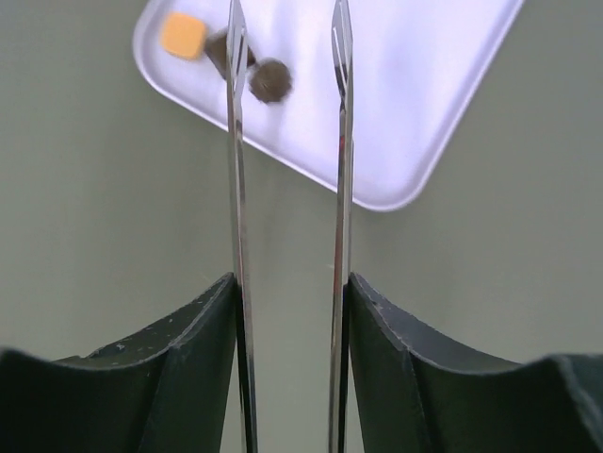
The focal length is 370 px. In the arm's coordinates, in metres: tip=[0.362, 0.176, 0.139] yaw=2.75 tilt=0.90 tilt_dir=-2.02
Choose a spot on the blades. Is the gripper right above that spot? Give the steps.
Blades: at (233, 189)
Where the gripper would land: (280, 260)
Offset right in the picture ≈ -0.035 m
Offset up in the picture ≈ 0.050 m
Picture right, in the arm's axes = (cos(yaw), sin(yaw)) = (cos(2.75), sin(2.75)) = (-0.924, 0.382)
Picture up, in the arm's axes = (-sin(yaw), cos(yaw)) = (-0.382, -0.924)
Move = offset right × picture right + offset up × picture up = -0.035 × (-0.924, 0.382) + 0.050 × (-0.382, -0.924) = (0.013, -0.060) m
Target = tip + move = (0.362, 0.176) + (0.013, -0.060) = (0.375, 0.116) m
Length of the move = √(0.013² + (-0.060)²) = 0.061 m
Lined up (within 0.02 m)? 0.061 ≥ 0.02, so no
